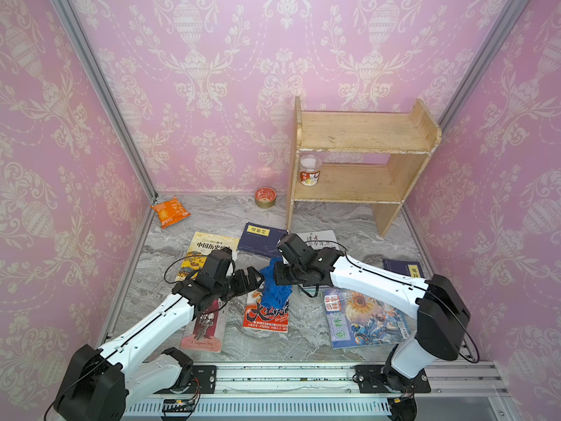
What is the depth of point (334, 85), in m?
0.889
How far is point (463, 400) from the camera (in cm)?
74.3
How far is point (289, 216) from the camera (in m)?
1.004
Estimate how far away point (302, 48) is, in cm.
80.7
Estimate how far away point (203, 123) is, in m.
1.001
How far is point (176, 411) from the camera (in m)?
0.724
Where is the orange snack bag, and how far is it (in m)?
(170, 213), 1.112 m
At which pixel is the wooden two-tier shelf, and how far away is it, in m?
(408, 139), 0.788 m
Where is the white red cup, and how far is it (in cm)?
(310, 165), 94.5 cm
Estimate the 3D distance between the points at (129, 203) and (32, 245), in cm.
47.0
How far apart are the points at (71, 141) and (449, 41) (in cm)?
116.5
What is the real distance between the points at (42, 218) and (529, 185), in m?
1.259
